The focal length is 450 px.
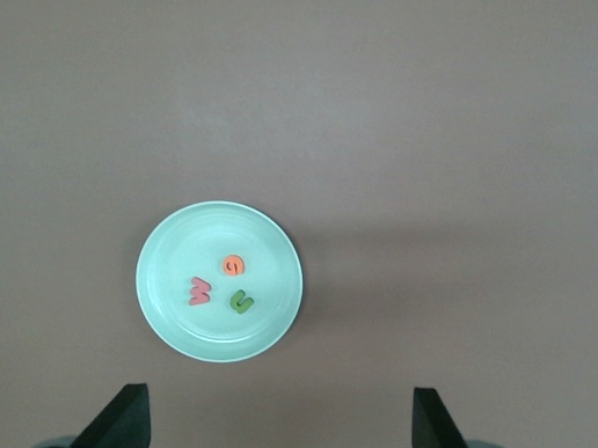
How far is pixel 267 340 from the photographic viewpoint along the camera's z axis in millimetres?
547

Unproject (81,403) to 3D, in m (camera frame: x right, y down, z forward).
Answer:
(-0.283, 0.234, 0.585)

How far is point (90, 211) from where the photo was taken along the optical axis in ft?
1.823

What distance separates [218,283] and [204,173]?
0.447 ft

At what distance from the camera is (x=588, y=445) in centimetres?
57.4

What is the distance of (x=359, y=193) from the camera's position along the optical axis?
546 mm

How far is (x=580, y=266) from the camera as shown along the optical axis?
55.1cm

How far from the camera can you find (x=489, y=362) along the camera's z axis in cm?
56.5

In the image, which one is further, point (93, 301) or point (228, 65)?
point (93, 301)

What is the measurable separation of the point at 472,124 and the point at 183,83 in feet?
1.139

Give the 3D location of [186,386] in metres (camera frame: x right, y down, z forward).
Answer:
(-0.146, 0.210, 0.579)

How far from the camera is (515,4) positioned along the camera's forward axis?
20.37 inches

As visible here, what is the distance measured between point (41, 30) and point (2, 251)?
0.270 metres

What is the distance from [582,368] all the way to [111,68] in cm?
69.8

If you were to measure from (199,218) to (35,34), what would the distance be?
0.285 meters

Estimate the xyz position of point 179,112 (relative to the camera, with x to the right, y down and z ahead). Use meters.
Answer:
(-0.142, -0.132, 0.540)

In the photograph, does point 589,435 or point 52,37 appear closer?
point 52,37

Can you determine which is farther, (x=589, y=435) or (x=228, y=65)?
(x=589, y=435)

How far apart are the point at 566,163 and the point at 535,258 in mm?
122

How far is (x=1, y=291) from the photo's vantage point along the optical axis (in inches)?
22.41

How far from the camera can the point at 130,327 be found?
572 mm
